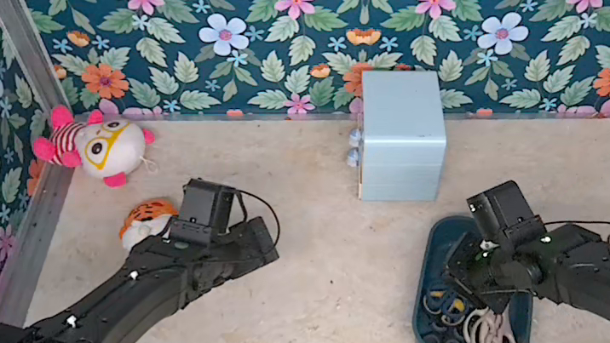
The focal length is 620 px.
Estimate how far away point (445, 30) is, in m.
1.122
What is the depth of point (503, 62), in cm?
117.6
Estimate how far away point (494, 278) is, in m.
0.765
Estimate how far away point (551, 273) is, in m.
0.647
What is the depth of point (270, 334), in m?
0.946
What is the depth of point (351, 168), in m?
1.141
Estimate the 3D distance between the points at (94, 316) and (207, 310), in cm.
45.9
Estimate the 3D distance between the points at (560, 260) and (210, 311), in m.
0.555
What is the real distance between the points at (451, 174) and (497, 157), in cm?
10.2
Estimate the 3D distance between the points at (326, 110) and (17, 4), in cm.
58.2
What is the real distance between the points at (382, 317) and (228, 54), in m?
0.555
